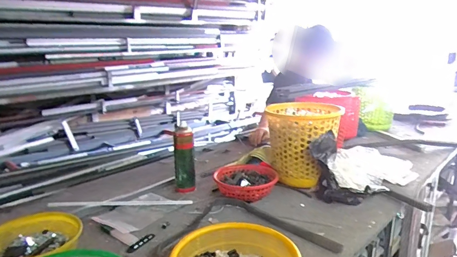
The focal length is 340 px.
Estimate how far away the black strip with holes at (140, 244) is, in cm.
79.9
